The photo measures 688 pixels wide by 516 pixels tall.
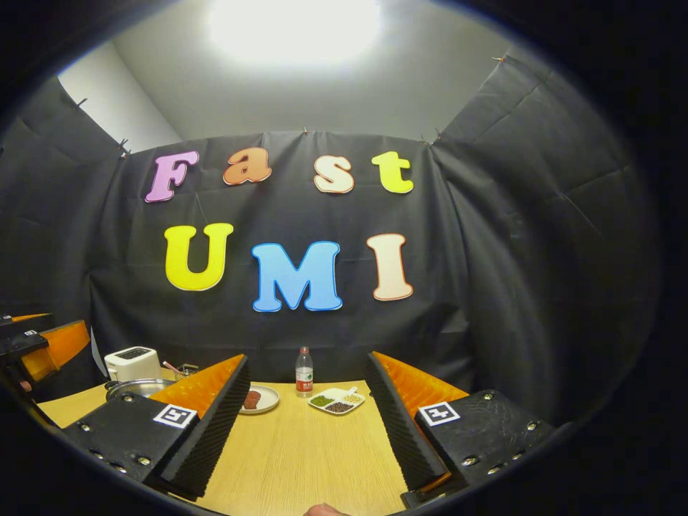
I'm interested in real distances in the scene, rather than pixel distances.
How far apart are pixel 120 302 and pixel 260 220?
808mm

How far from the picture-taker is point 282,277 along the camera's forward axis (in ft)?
2.833

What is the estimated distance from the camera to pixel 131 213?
2.422ft

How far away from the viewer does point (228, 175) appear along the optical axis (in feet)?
3.027

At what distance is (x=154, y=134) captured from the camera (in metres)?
1.354

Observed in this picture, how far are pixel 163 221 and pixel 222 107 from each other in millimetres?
1787

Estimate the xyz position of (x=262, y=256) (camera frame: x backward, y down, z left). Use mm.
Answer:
(-869, -6, 320)

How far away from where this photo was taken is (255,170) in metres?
0.945

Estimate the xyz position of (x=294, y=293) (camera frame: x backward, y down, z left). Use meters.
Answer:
(-0.856, 0.155, 0.189)

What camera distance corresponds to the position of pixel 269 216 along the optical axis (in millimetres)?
911

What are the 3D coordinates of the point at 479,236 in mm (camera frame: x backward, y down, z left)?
(-789, -95, -539)

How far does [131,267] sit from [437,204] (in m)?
1.441

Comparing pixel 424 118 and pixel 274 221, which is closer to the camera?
pixel 274 221

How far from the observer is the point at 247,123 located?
6.348ft

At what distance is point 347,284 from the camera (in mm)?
891

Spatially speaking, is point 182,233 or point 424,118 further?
point 424,118

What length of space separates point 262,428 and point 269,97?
2.647 m

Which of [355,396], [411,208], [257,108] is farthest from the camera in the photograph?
[257,108]

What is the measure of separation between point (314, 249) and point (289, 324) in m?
0.347

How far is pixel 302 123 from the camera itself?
6.773ft

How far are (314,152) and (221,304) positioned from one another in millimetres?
903

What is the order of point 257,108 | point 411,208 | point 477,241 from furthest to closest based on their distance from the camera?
point 257,108
point 411,208
point 477,241

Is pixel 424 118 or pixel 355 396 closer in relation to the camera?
pixel 355 396
